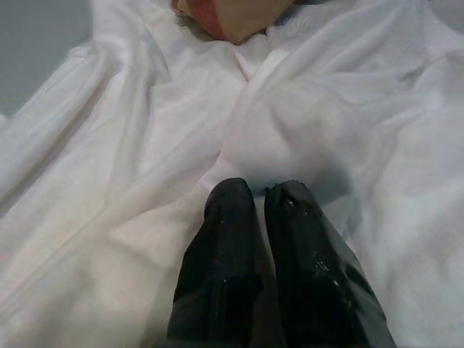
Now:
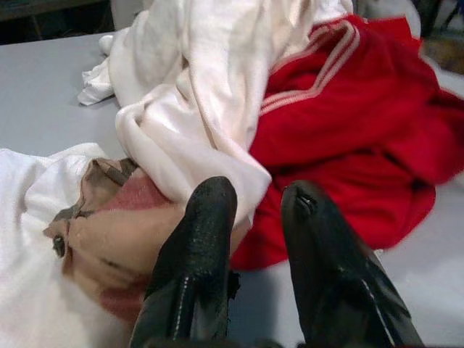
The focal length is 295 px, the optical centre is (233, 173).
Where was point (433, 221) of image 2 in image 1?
out of view
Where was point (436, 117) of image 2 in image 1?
out of view
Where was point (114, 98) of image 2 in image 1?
out of view
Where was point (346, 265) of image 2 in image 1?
on the gripper
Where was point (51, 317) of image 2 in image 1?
[273, 54]
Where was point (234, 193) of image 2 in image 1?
on the gripper
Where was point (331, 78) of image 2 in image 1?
out of view
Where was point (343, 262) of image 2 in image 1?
on the gripper
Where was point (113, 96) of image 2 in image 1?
out of view
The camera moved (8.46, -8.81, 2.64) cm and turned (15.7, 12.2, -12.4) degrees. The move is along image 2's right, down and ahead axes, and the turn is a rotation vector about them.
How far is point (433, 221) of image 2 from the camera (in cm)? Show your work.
Match in image 1: out of view, so can't triangulate
Depth by eye ≈ 20.6 cm
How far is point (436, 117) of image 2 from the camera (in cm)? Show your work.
Match in image 1: out of view, so can't triangulate
Depth by eye ≈ 17.9 cm
